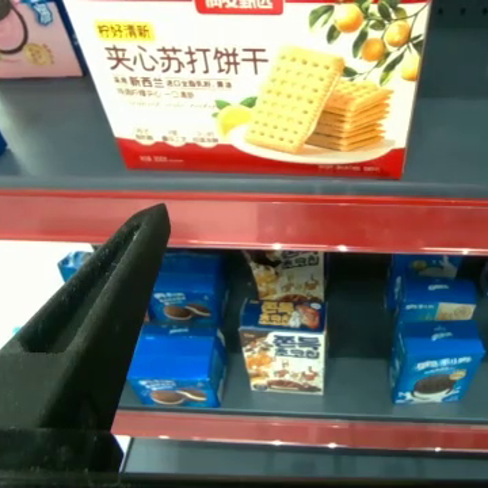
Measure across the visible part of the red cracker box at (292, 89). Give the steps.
Real span ~ 19.1 cm
Endpoints: (98, 89), (415, 89)
Apparent span = 415 - 98 = 317 px
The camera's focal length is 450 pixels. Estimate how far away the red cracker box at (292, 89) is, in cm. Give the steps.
Distance = focal length * real span / apparent span = 450 * 19.1 / 317 = 27.1 cm
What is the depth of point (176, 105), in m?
0.28
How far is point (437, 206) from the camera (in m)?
0.29
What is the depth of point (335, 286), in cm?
76.4
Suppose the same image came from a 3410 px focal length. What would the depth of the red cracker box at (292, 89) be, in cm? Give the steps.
Distance = focal length * real span / apparent span = 3410 * 19.1 / 317 = 205.5 cm
